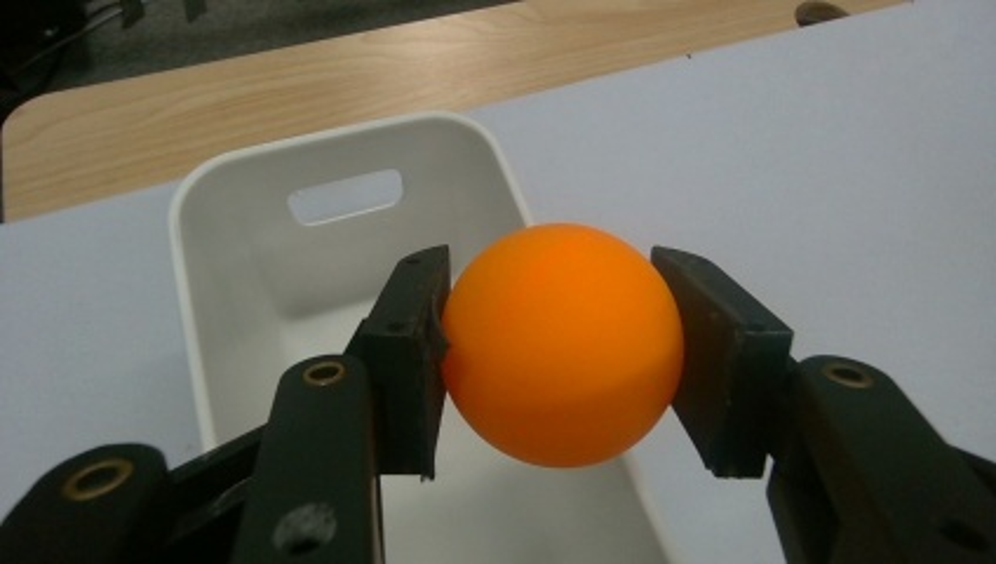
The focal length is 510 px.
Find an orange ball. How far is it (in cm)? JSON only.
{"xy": [562, 323], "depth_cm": 8.1}
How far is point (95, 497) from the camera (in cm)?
5.4
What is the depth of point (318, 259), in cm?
20.9
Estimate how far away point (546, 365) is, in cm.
8.0
